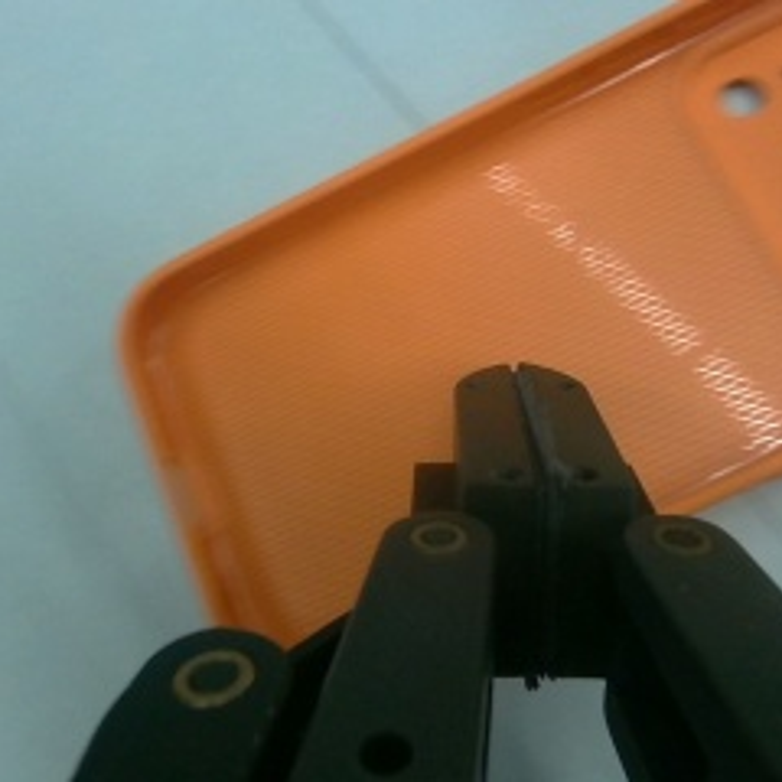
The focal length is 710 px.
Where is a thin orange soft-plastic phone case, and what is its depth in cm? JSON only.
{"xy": [601, 236], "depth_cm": 12.4}
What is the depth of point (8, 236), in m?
0.14
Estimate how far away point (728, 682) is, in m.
0.05
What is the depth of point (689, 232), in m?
0.12
